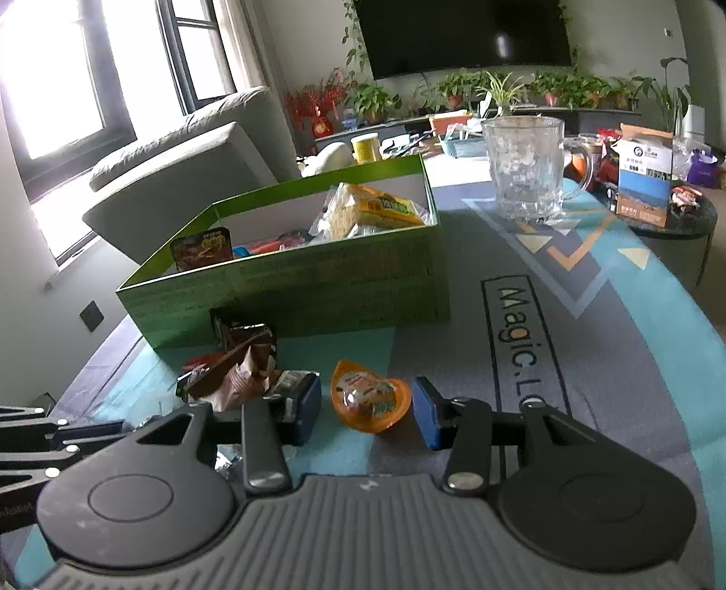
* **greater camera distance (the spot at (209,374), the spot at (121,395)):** the spot at (121,395)
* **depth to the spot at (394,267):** 197mm
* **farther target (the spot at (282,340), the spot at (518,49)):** the spot at (518,49)
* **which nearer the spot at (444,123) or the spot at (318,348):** the spot at (318,348)
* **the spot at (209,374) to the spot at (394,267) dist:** 126mm
